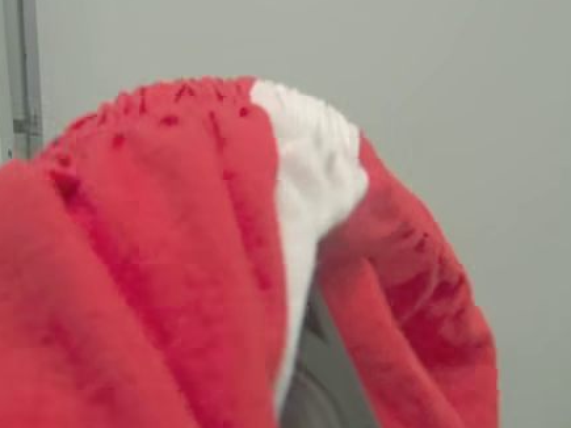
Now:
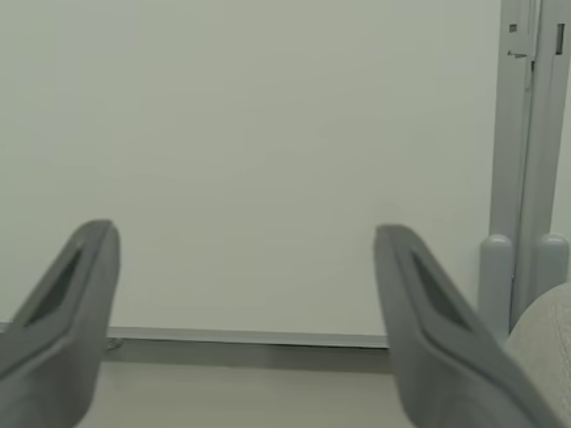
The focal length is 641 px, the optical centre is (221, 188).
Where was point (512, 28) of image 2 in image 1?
out of view
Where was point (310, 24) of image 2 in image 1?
[516, 153]
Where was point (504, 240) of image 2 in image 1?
out of view
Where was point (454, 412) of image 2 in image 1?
on the gripper
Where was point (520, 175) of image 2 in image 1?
out of view
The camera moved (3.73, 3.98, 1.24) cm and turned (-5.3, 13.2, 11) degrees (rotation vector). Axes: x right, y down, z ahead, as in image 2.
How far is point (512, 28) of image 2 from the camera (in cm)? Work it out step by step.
Same point in image 1: out of view, so can't triangulate
Depth ≈ 73.0 cm
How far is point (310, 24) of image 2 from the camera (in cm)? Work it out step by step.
Same point in image 1: (516, 153)
Lens distortion: small
Corrected for the turn = (516, 153) rotated by (5.3, -13.2, -11) degrees = (338, 59)
Disparity in y = 59 − 24 = 35 px
Pixels from centre = 59 − 188 = -129 px
Depth = (focal length × move down − pixels from centre × move ahead) ÷ disparity = (641 × 3.98 − (-129) × 1.24) ÷ 35 = (2551.18 − (-159.96)) ÷ 35 = 2711.14 ÷ 35 = 77.5 cm
